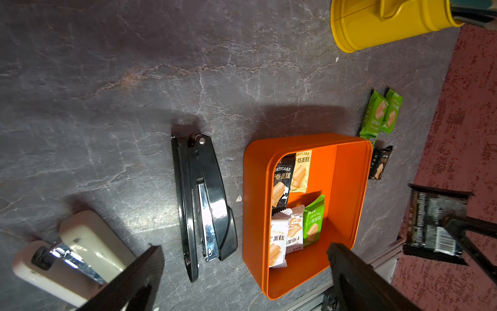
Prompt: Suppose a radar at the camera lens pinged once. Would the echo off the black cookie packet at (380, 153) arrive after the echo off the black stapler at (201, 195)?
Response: Yes.

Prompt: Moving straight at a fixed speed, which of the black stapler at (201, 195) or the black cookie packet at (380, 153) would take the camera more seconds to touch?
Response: The black cookie packet.

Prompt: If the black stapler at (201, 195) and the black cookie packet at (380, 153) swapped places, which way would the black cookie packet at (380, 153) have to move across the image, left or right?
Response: Left.

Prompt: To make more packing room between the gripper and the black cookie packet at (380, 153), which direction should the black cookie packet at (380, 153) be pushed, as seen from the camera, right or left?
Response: Right.

